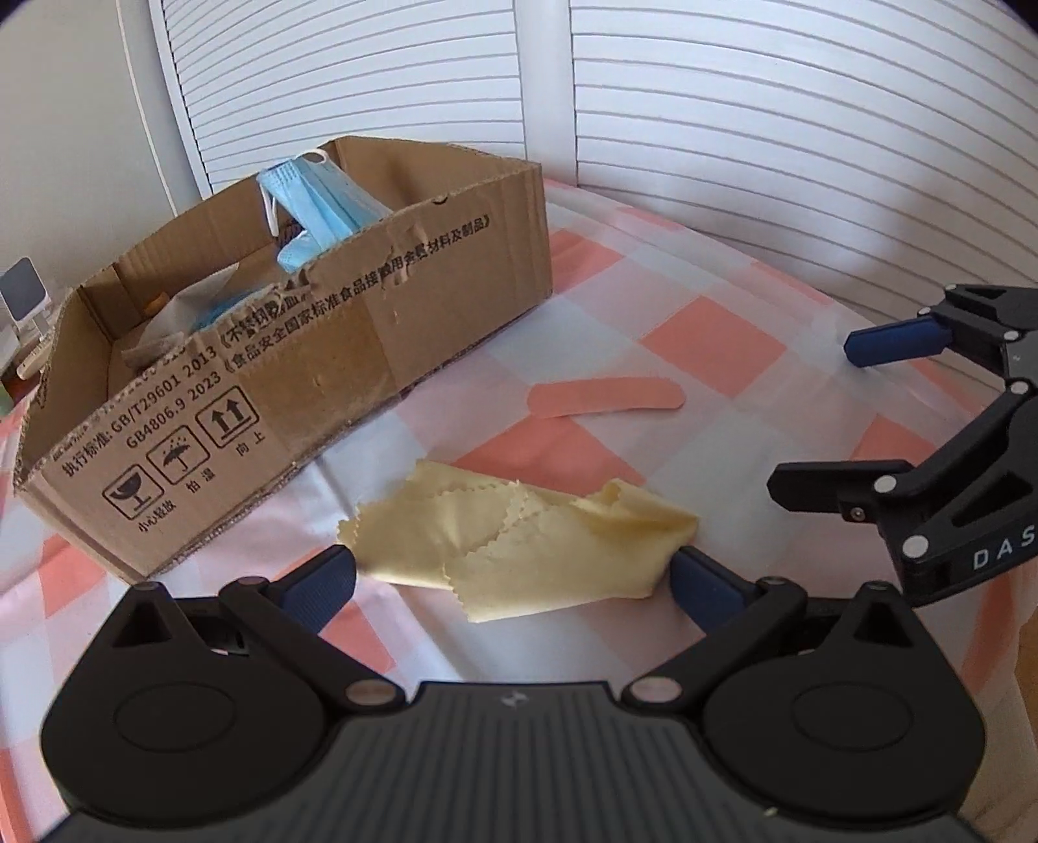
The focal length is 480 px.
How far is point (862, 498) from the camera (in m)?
0.114
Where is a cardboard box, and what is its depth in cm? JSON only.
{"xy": [138, 469], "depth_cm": 13.6}
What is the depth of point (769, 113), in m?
0.278
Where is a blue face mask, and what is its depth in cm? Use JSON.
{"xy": [318, 194], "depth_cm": 20.9}
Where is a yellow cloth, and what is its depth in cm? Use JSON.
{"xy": [517, 548], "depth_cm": 14.6}
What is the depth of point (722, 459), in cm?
17.8
